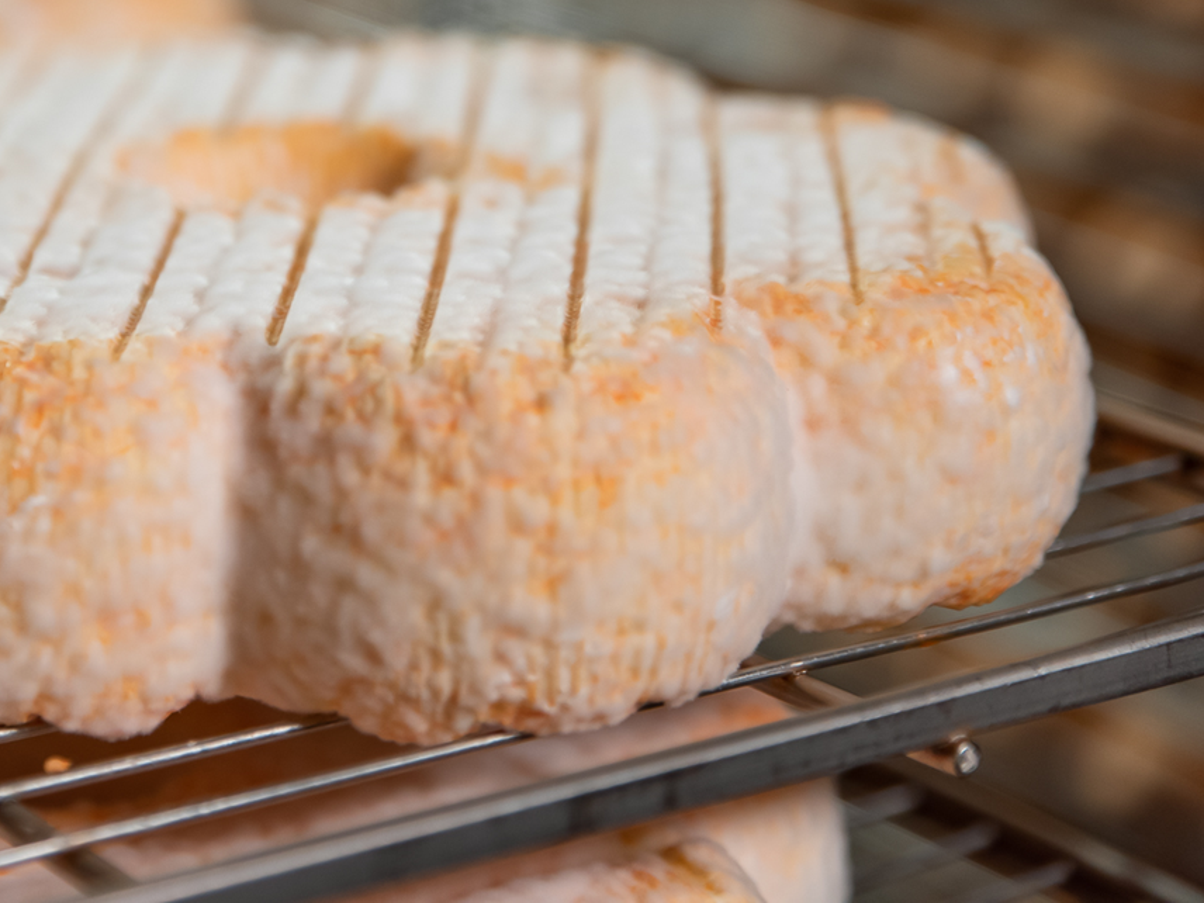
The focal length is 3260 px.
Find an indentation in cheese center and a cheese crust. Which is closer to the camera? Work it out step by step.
Indentation in cheese center: pixel (279, 163), depth ≈ 46.4 cm
Cheese crust: pixel (289, 387), depth ≈ 37.4 cm
Comparison: 37.4 < 46.4
Closer to the camera: cheese crust
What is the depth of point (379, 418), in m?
0.37
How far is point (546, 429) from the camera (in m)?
0.36
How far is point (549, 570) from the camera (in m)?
0.36
